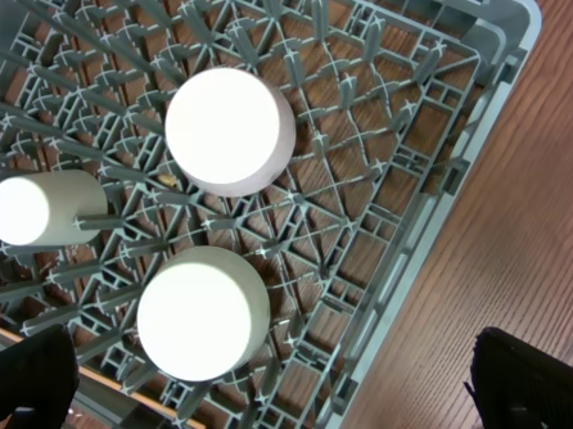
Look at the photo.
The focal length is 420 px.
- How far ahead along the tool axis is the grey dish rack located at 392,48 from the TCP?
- Along the tool axis, the grey dish rack located at 392,48 sits beyond the tool tip by 14.7 inches.
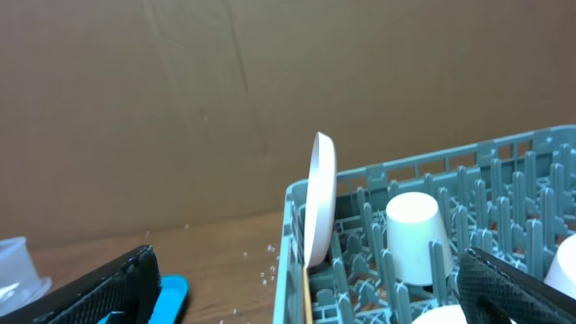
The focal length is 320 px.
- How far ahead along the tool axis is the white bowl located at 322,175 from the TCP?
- Along the tool axis, the white bowl located at 322,175 sits beyond the tool tip by 9.6 inches.
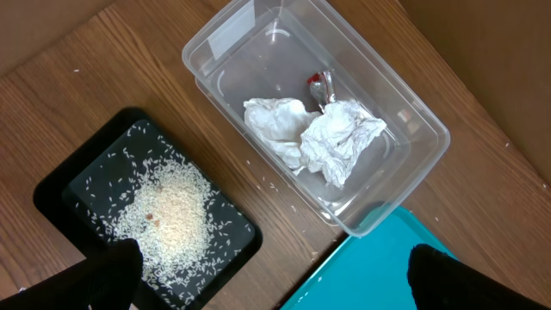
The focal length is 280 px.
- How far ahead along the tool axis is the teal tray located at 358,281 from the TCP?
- Along the tool axis, the teal tray located at 358,281 sits beyond the tool tip by 9.1 inches.
